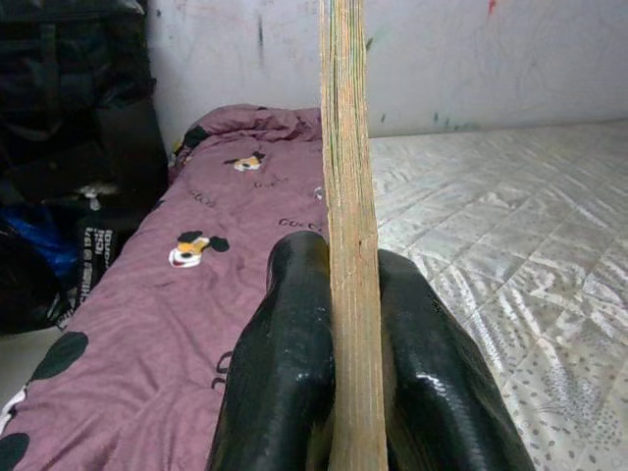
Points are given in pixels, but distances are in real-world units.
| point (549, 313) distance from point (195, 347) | 0.53 m. |
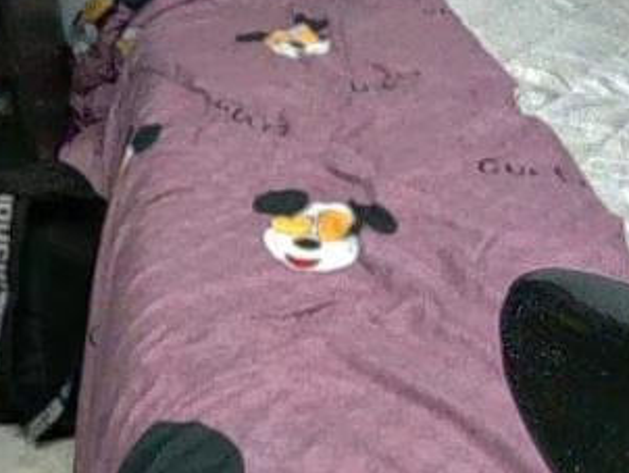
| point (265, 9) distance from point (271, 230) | 0.56 m. |
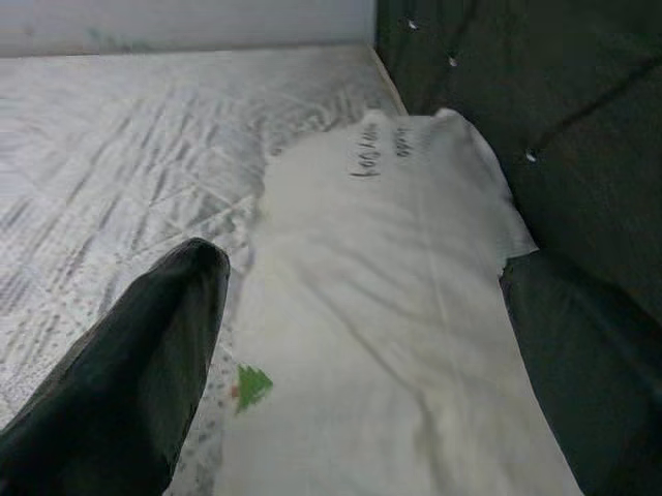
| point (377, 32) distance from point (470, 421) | 1.23 m. |
